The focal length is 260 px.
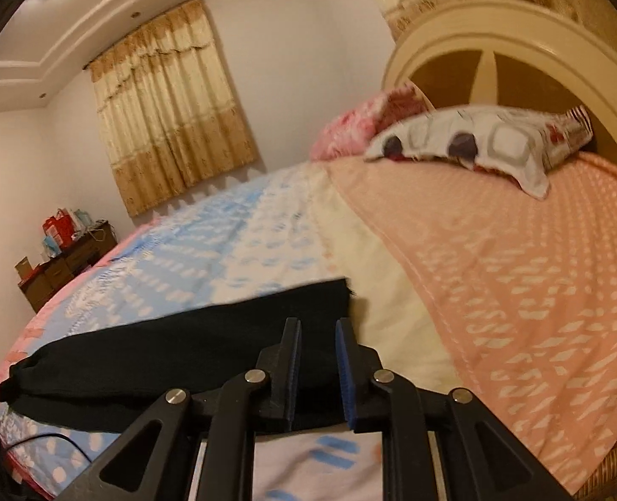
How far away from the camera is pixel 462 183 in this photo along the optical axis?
0.383m

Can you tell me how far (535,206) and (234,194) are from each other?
1.151 meters

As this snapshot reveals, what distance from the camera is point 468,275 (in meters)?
0.206

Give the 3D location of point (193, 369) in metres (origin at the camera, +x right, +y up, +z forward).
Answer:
(-0.102, -0.104, 0.196)

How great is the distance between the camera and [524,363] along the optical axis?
124 mm

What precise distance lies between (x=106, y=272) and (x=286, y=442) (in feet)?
2.968

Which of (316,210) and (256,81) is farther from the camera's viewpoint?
(256,81)

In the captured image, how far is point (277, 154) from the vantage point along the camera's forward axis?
2.249 meters

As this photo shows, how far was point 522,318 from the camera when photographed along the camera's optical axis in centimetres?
15.0

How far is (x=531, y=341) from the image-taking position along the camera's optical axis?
13.3 cm

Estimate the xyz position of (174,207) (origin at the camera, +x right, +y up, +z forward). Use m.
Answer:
(-1.339, 0.436, 2.340)

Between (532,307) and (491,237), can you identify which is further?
(491,237)

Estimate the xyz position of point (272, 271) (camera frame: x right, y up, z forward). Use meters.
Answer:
(-0.047, -0.026, 0.331)

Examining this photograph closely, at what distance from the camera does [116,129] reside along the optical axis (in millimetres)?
1893

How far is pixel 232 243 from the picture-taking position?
0.500 meters

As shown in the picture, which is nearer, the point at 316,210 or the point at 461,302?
the point at 461,302

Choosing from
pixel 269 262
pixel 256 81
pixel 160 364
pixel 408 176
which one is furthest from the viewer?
pixel 256 81

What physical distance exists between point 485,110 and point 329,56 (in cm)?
214.0

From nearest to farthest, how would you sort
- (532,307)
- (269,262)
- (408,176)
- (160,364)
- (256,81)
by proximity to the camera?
(532,307) → (160,364) → (269,262) → (408,176) → (256,81)

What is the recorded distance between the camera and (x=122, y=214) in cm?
227.9

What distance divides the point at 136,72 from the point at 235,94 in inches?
45.35

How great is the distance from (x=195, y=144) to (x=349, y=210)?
2170 mm

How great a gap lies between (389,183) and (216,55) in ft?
7.583
